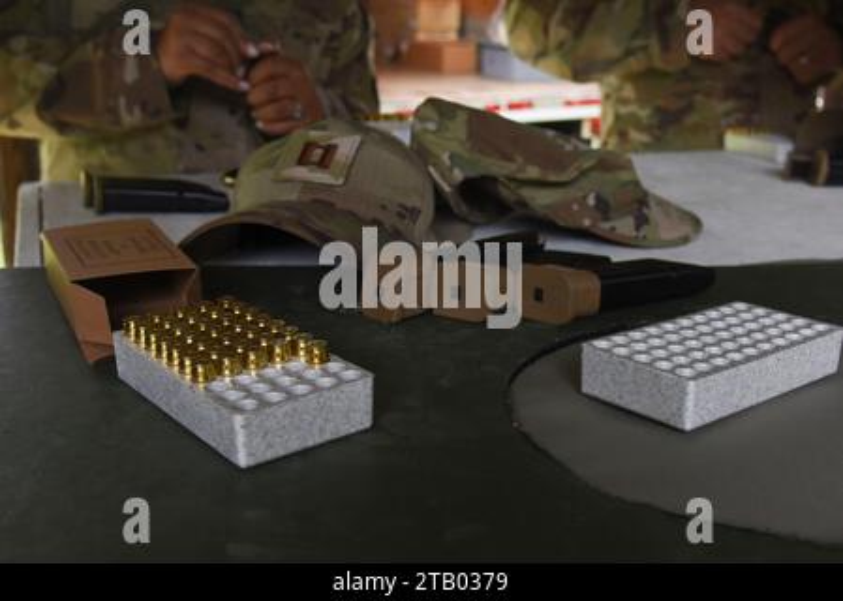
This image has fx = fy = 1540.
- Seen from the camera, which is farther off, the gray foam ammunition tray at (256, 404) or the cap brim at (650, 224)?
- The cap brim.
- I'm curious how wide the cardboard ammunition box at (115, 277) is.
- 0.073 m.
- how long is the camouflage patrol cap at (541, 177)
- 0.212 m.
